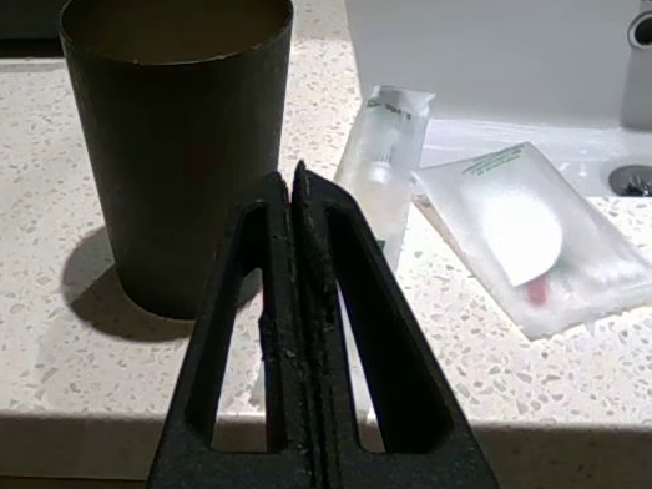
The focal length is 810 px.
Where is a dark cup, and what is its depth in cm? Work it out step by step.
Pixel: (176, 30)
Edges: (84, 132), (277, 151)
Apparent span = sqrt((277 - 84)^2 + (151 - 132)^2) = 194 px
Real span: about 6.8 cm
Distance = focal length * real span / apparent span = 810 * 6.8 / 194 = 28.4 cm
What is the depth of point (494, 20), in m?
0.64
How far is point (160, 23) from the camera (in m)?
0.31
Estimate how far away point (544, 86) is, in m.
0.67
